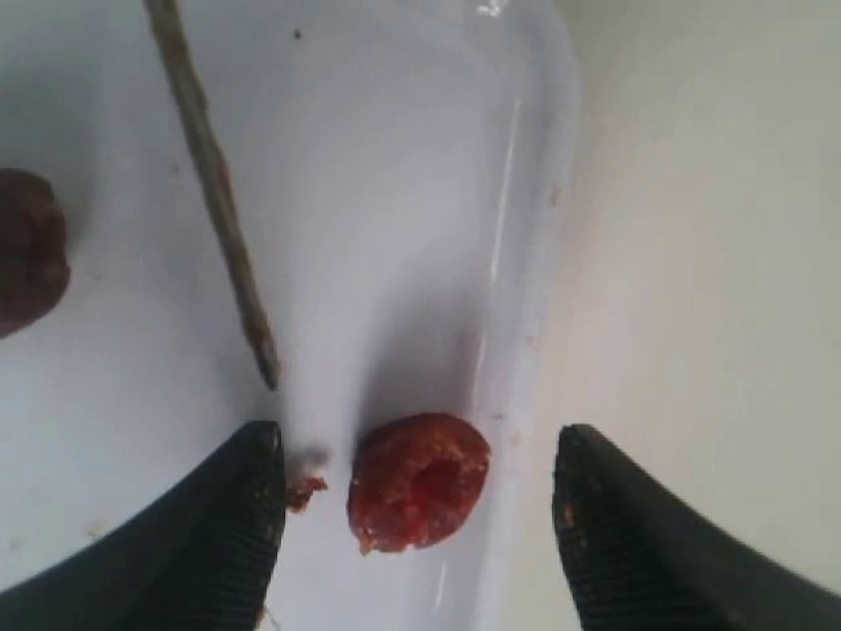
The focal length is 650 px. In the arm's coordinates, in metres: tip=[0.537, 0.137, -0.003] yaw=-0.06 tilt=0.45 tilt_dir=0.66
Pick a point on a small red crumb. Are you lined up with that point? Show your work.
Small red crumb: at (305, 490)
Where the gripper would land: (418, 464)
Gap right in the picture ≈ -0.020 m
Gap up in the picture ≈ -0.008 m
Picture right, in the arm's axes = (cos(yaw), sin(yaw)) = (cos(-0.06), sin(-0.06)) = (0.998, -0.060)
Picture up, in the arm's axes = (-sin(yaw), cos(yaw)) = (0.060, 0.998)
Move = gap right × picture right + gap up × picture up = -0.020 × (0.998, -0.060) + (-0.008) × (0.060, 0.998) = (-0.020, -0.007) m
Target = tip + move = (0.537, 0.137) + (-0.020, -0.007) = (0.517, 0.130) m
Distance to move = √((-0.020)² + (-0.007)²) = 0.021 m
Lined up (within 0.02 m)? 0.021 ≥ 0.02, so no
